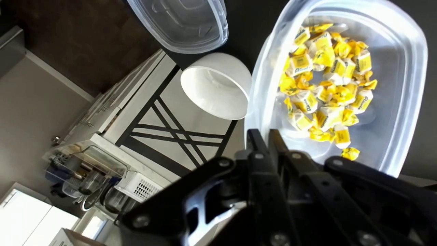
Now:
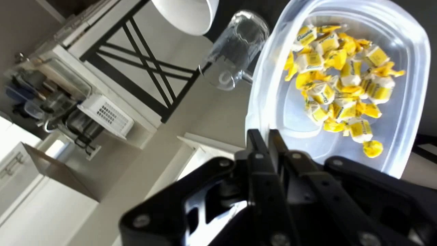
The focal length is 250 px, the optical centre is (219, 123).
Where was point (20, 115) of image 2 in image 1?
[58, 195]
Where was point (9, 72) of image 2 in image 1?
[47, 155]
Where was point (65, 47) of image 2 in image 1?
[100, 133]
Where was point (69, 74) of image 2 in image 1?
[106, 157]
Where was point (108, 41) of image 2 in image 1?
[139, 122]
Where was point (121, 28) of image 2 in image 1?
[150, 107]
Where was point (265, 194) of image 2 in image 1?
on the gripper
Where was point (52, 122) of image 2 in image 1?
[89, 202]
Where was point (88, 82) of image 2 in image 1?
[123, 162]
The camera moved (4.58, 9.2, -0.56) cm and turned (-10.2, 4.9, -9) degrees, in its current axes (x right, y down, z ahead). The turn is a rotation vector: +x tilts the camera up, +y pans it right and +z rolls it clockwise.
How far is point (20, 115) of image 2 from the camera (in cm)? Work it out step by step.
Same point in image 1: (58, 195)
Lens distortion: small
Without the rotation = (58, 195) rotated by (10.2, -4.9, 9) degrees = (25, 123)
Disparity in y = 123 - 115 = 8 px, too small to triangulate
Depth: about 256.3 cm
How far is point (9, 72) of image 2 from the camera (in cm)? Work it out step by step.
Same point in image 1: (47, 155)
Lens distortion: small
Without the rotation = (47, 155) rotated by (10.2, -4.9, 9) degrees = (13, 80)
Disparity in y = 80 - 72 = 8 px, too small to triangulate
Depth: about 253.3 cm
